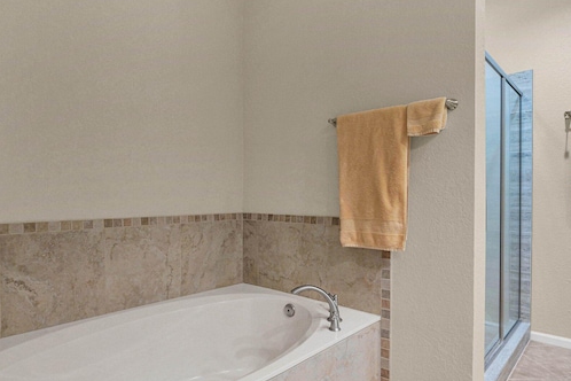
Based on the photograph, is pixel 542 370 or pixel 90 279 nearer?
pixel 90 279

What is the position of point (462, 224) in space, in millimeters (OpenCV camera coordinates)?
(754, 146, 1585)

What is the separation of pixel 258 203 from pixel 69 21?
1.40 metres

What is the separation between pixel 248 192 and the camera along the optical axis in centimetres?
247

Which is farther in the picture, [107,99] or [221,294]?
[221,294]

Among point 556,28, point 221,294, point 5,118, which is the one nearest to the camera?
point 5,118

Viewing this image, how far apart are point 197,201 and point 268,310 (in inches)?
30.2

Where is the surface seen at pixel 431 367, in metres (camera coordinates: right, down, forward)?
(0.66, 0.80, 1.66)

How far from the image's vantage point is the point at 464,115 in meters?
1.58

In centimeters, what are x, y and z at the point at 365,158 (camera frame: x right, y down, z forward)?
(39, -15, 181)

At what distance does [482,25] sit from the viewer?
5.36 ft

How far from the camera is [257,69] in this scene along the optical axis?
241 cm

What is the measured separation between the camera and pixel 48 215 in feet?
5.11

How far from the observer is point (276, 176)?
90.3 inches

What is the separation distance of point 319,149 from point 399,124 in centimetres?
52

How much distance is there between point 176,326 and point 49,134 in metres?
1.07

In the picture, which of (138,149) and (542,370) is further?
(542,370)

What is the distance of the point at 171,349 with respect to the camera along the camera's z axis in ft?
5.78

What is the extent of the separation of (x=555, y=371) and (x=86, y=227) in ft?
9.10

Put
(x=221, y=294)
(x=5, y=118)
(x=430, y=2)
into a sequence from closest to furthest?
(x=5, y=118)
(x=430, y=2)
(x=221, y=294)

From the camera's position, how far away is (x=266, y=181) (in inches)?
92.6

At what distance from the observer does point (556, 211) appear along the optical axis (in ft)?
8.68

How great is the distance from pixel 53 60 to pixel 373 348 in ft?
6.50
